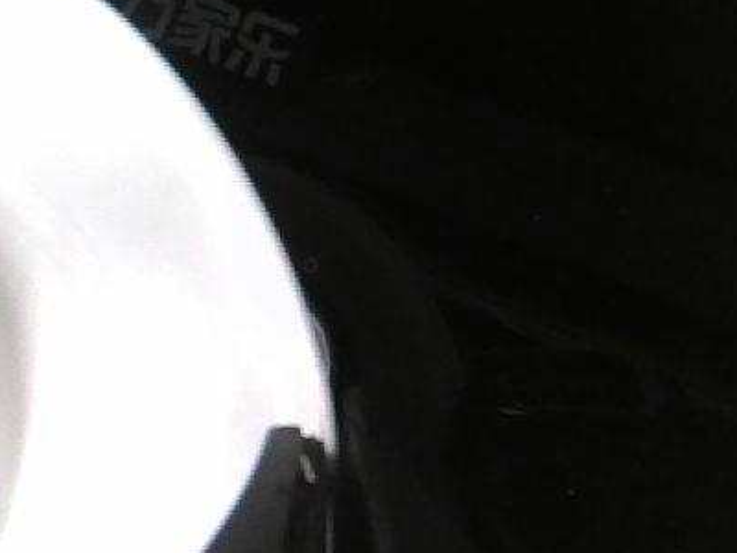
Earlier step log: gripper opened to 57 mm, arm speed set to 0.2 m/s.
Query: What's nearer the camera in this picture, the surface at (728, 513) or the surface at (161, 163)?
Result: The surface at (161, 163)
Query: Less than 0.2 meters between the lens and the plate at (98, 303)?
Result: Yes
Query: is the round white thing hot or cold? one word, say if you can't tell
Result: Unknown
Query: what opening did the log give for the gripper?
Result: The log says the gripper opened to 57 mm.
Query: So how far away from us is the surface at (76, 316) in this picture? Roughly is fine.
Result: 0.14 meters
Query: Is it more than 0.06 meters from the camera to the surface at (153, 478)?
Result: Yes
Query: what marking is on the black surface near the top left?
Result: It has grey Chinese characters on it, with 家乐 readable at the end.
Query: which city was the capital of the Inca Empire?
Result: Cusco, in modern Peru
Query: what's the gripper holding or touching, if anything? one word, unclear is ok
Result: Unclear
